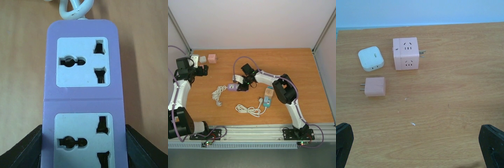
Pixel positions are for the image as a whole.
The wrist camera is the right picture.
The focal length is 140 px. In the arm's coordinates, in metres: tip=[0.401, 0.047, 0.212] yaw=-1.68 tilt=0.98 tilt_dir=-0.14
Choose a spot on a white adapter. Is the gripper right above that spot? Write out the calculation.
White adapter: pixel (371, 59)
Where the gripper would land: (411, 151)
Gap right in the picture ≈ -0.113 m
Gap up in the picture ≈ 0.212 m
Picture right, in the arm's axes = (cos(yaw), sin(yaw)) = (cos(-1.68), sin(-1.68)) = (-0.109, -0.994)
Picture up, in the arm's axes = (-sin(yaw), cos(yaw)) = (0.994, -0.109)
Move = gap right × picture right + gap up × picture up = -0.113 × (-0.109, -0.994) + 0.212 × (0.994, -0.109) = (0.223, 0.089) m
Goal = tip + move = (0.401, 0.047) + (0.223, 0.089) = (0.624, 0.136) m
Distance to move = √(0.223² + 0.089²) = 0.240 m
Lined up (within 0.02 m)? 0.240 ≥ 0.02, so no
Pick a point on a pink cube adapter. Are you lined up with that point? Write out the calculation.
Pink cube adapter: pixel (405, 53)
Where the gripper would land: (411, 151)
Gap right in the picture ≈ -0.021 m
Gap up in the picture ≈ 0.196 m
Picture right, in the arm's axes = (cos(yaw), sin(yaw)) = (cos(-1.68), sin(-1.68)) = (-0.109, -0.994)
Picture up, in the arm's axes = (-sin(yaw), cos(yaw)) = (0.994, -0.109)
Move = gap right × picture right + gap up × picture up = -0.021 × (-0.109, -0.994) + 0.196 × (0.994, -0.109) = (0.197, 0.000) m
Goal = tip + move = (0.401, 0.047) + (0.197, 0.000) = (0.598, 0.047) m
Distance to move = √(0.197² + 0.000²) = 0.197 m
Lined up (within 0.02 m)? 0.197 ≥ 0.02, so no
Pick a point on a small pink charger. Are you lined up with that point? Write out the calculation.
Small pink charger: pixel (374, 86)
Where the gripper would land: (411, 151)
Gap right in the picture ≈ -0.087 m
Gap up in the picture ≈ 0.126 m
Picture right, in the arm's axes = (cos(yaw), sin(yaw)) = (cos(-1.68), sin(-1.68)) = (-0.109, -0.994)
Picture up, in the arm's axes = (-sin(yaw), cos(yaw)) = (0.994, -0.109)
Move = gap right × picture right + gap up × picture up = -0.087 × (-0.109, -0.994) + 0.126 × (0.994, -0.109) = (0.135, 0.073) m
Goal = tip + move = (0.401, 0.047) + (0.135, 0.073) = (0.536, 0.120) m
Distance to move = √(0.135² + 0.073²) = 0.153 m
Lined up (within 0.02 m)? 0.153 ≥ 0.02, so no
